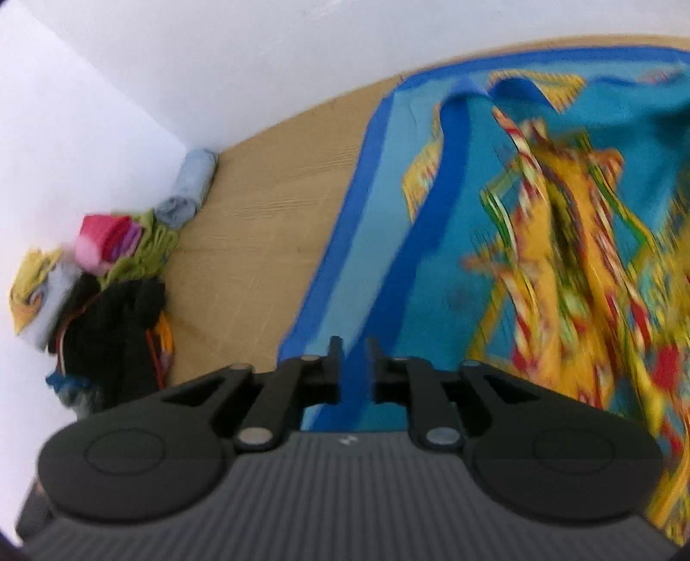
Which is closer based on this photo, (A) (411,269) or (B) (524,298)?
(B) (524,298)

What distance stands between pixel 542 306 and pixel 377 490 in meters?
0.15

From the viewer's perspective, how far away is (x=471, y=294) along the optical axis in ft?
0.64

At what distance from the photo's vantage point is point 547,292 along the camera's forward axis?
16.1cm

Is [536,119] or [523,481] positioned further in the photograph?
[536,119]

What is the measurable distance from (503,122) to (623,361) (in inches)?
9.08

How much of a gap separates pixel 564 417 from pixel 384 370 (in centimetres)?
5.4

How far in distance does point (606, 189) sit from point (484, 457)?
21.1 centimetres

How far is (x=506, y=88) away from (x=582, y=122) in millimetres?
100

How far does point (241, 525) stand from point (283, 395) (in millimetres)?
41

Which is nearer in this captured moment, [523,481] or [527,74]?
[523,481]

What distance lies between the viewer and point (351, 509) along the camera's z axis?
0.04m

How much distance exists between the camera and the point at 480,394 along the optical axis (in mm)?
73

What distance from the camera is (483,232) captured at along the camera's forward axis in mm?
209

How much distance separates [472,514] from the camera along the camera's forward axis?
0.04 meters

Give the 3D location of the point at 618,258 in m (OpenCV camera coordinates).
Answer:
(0.157, -0.021, 0.139)

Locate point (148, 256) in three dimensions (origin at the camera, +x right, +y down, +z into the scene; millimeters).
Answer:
(-457, -86, 613)

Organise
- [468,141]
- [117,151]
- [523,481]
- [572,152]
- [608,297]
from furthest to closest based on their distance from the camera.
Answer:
[117,151], [468,141], [572,152], [608,297], [523,481]

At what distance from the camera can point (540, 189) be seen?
0.632 ft

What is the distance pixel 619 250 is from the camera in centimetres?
14.1

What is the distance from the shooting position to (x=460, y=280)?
0.668ft

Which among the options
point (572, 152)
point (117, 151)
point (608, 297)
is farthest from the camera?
point (117, 151)

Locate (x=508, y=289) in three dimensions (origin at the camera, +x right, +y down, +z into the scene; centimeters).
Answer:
(9.5, -0.3, 17.8)
